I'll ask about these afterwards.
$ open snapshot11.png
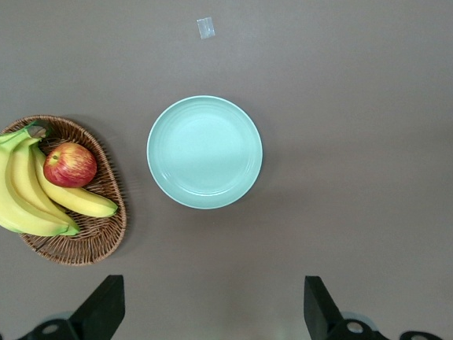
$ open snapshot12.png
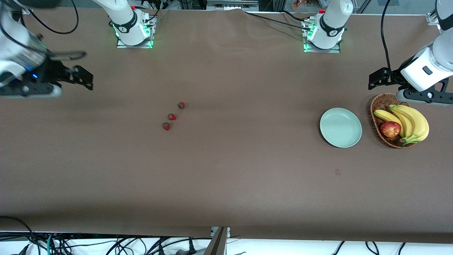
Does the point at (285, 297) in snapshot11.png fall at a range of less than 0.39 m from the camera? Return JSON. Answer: {"value": false}
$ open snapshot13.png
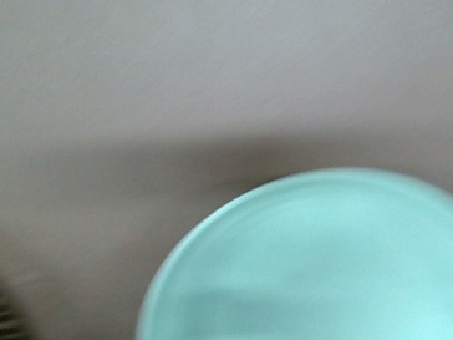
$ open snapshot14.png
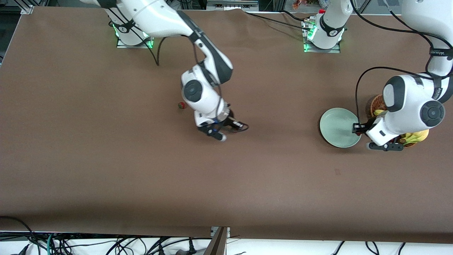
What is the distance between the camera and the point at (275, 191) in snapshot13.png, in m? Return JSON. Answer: {"value_m": 0.231}
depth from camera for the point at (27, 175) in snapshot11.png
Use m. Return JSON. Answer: {"value_m": 0.482}
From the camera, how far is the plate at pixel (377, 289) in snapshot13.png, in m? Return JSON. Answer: {"value_m": 0.250}
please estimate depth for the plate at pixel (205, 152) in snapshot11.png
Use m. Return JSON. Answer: {"value_m": 0.541}
